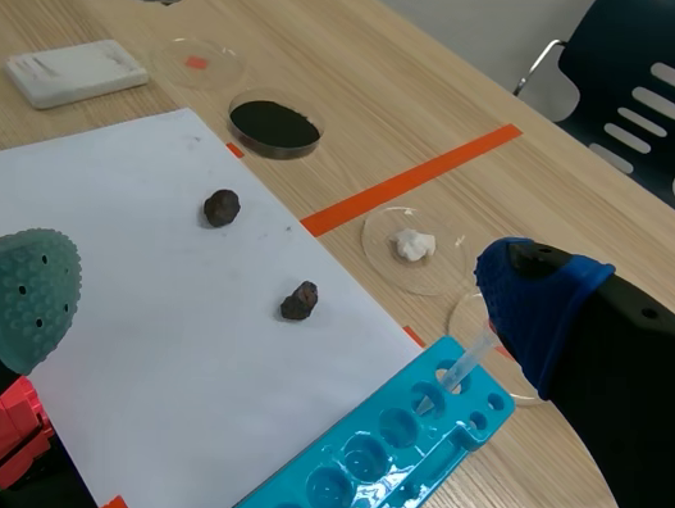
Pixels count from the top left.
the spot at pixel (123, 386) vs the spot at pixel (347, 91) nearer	the spot at pixel (123, 386)
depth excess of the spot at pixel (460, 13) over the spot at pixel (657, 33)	0.185 m
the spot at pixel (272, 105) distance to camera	0.478 m
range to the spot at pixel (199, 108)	0.453 m
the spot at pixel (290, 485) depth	0.203 m
